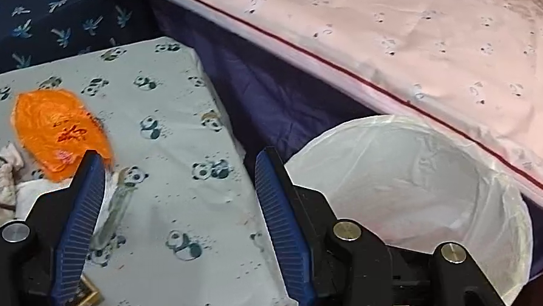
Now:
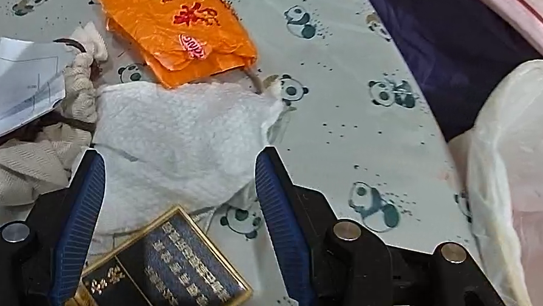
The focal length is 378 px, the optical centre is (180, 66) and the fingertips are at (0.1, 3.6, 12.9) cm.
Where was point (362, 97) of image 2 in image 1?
[186, 175]
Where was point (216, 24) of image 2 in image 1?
[83, 139]
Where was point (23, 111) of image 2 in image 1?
out of view
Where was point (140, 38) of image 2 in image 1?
[35, 153]
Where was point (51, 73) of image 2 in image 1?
out of view
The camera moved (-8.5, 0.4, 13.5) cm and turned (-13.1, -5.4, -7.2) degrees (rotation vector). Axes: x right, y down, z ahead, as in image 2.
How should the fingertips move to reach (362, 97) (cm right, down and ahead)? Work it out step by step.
Match in image 1: (186, 175)
Lens distortion: too large to triangulate
Depth ≈ 22.0 cm
Right of the camera ≈ 11.6 cm
Down from the camera ≈ 1.9 cm
Offset = (right, down, depth) - fingertips = (11.6, 1.9, 22.0) - (0.1, 3.6, 12.9) = (11.5, -1.7, 9.1) cm
Between the fingers? no
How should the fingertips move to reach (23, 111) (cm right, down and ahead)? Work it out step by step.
Match in image 1: out of view, so can't triangulate
Depth ≈ 18.2 cm
Right of the camera ≈ -8.1 cm
Down from the camera ≈ 2.3 cm
Offset = (right, down, depth) - fingertips = (-8.1, 2.3, 18.2) - (0.1, 3.6, 12.9) = (-8.2, -1.3, 5.3) cm
Between the fingers? no
